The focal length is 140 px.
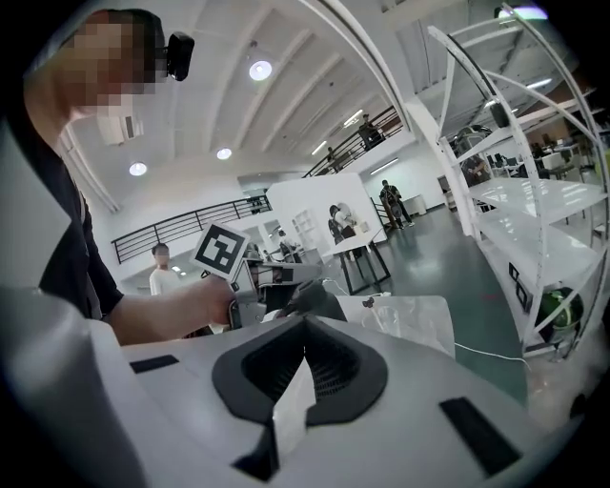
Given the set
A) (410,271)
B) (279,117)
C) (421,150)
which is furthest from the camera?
(279,117)

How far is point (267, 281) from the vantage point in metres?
0.197

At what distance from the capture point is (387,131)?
12.092ft

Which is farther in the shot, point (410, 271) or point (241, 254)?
point (410, 271)

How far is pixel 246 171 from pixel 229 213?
2.349 metres

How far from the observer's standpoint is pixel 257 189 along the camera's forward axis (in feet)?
21.699

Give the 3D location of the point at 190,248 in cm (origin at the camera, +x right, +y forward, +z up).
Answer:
(-401.3, 424.4, -9.3)

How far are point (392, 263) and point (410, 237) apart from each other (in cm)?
128.4

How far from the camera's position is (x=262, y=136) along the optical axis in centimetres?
570.9

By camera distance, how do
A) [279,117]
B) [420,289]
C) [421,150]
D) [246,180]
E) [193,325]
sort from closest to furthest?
[193,325], [420,289], [421,150], [279,117], [246,180]

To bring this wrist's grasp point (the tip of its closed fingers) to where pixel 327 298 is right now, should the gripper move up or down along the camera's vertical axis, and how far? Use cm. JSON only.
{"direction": "down", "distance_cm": 7.6}

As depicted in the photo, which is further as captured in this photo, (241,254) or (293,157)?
(293,157)

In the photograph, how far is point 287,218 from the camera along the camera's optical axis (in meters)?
5.616

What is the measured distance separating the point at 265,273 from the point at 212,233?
0.089 metres

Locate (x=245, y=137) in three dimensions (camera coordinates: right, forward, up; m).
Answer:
(-2.691, 5.304, 4.826)

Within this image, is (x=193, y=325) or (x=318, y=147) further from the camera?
(x=318, y=147)

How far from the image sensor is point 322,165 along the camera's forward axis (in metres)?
6.215

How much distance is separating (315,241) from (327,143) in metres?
6.381

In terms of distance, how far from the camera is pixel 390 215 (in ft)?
14.565

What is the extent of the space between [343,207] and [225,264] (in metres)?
4.121

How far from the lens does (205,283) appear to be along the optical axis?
179mm

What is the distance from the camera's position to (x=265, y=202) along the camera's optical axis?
258.13 inches

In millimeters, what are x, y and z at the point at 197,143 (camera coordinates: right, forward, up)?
(-4241, 4185, 4022)

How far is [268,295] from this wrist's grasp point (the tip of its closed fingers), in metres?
0.149

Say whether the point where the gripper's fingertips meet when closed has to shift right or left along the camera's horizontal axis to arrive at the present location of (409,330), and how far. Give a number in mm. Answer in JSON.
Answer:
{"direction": "right", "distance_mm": 270}

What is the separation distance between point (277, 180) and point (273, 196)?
2.204 metres

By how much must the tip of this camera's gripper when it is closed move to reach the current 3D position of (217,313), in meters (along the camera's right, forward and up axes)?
(-0.122, 0.076, -0.046)
